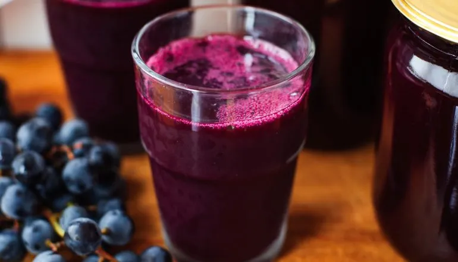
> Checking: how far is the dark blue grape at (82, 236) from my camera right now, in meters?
0.371 meters
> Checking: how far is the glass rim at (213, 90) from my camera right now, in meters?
0.349 meters
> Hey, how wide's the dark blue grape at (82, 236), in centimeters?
1.5 centimeters
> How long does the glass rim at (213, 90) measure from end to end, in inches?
2.9 inches
